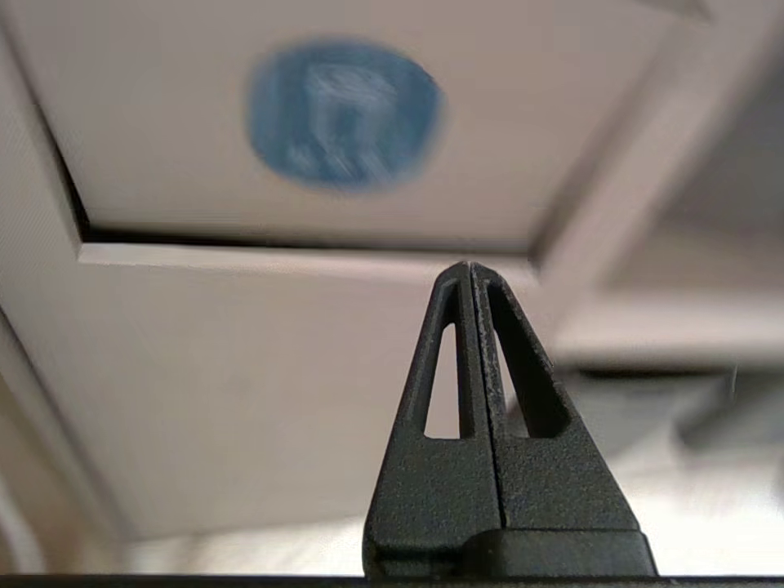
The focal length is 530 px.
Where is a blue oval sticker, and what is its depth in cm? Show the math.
Position in the image: (343, 115)
Endpoints: (248, 102), (436, 126)
Size in pixels = √((436 − 248)² + (126 − 102)²) = 190 px
Real size ≈ 9.7 cm
Depth = focal length × real size ÷ size in pixels = 530 × 9.7 ÷ 190 = 27.1 cm
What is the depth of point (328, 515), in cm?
75.8
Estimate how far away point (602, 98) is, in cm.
28.4
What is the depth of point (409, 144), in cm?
29.6
